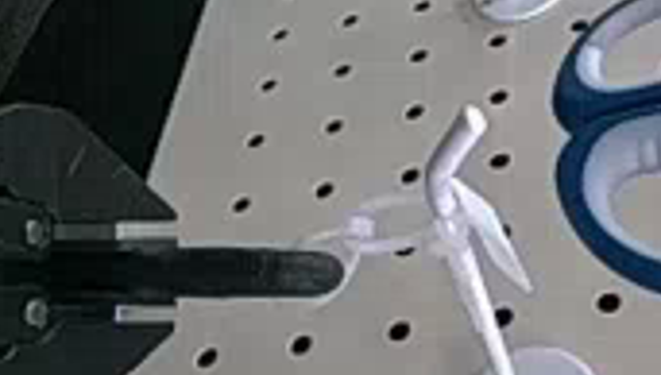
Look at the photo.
**So how far away from us is the spot at (338, 199) in this picture?**
27.5 centimeters

**which is deeper the spot at (326, 9) or the spot at (516, 44)**
The spot at (326, 9)

**Could you check which is nearer to the camera, the spot at (527, 172) or the spot at (659, 1)?**
The spot at (659, 1)

**At what distance from the camera does the spot at (160, 63) appear?**
61.8 centimeters

**If you measured straight from the spot at (659, 1) to the spot at (496, 187) with a ruler, what would you get?**
10.7 centimeters

